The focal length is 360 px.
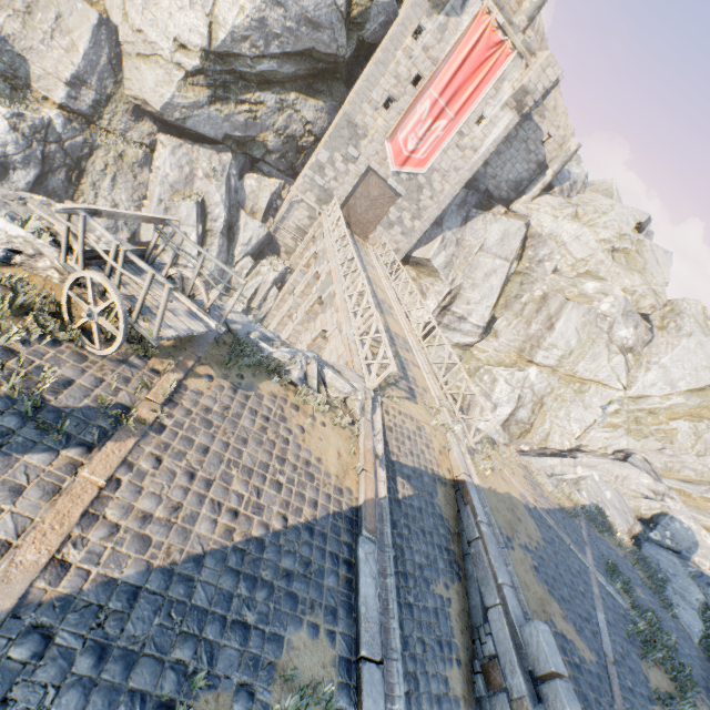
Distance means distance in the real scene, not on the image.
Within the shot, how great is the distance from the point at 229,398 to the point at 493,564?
263 inches

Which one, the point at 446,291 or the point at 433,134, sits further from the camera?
the point at 446,291

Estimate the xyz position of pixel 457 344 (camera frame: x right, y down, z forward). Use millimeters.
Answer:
(7972, -819, 27578)

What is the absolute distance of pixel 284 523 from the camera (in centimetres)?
533

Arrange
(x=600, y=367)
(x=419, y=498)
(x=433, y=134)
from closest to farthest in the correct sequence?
(x=419, y=498), (x=433, y=134), (x=600, y=367)

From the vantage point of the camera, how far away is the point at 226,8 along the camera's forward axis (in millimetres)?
17484

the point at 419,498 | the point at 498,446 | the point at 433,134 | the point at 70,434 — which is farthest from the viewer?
the point at 433,134

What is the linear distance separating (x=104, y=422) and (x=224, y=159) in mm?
21760

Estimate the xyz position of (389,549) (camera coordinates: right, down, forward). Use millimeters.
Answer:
(609, 3396, 6191)

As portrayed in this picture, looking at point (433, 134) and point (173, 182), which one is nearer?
point (173, 182)

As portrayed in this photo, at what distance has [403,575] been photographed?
7.05 meters

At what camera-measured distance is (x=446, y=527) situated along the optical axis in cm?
870

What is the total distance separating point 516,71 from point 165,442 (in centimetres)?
2683

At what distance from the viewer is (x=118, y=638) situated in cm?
333

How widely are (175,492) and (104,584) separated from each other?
1.21m

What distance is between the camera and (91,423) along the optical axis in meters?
4.57

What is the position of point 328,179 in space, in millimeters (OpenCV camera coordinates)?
(-1688, -11384, 22984)

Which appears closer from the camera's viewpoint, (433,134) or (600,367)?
(433,134)

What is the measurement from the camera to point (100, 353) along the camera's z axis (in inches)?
203

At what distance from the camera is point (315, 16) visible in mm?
18828

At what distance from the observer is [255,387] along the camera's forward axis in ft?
23.2

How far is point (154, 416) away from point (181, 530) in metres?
1.68

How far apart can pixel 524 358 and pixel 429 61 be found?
19427 mm
